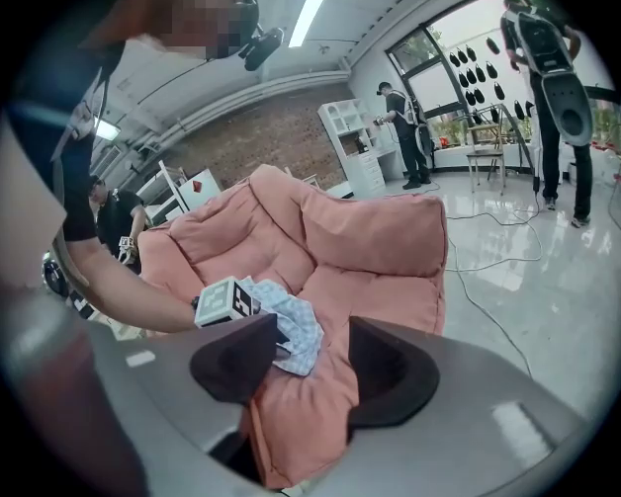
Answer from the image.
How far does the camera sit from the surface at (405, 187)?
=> Around 2.07m
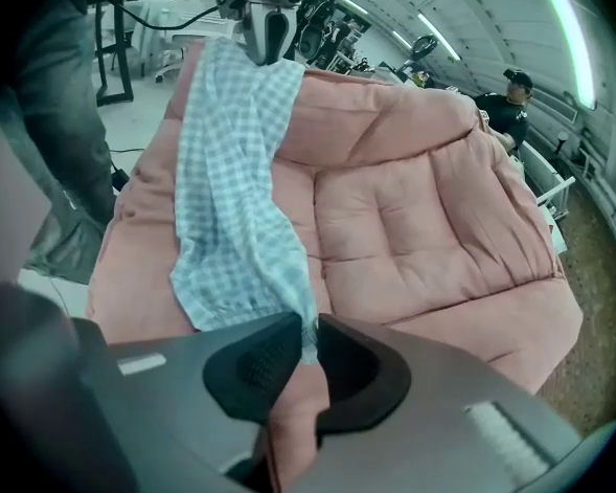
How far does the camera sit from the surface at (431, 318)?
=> Around 0.21m
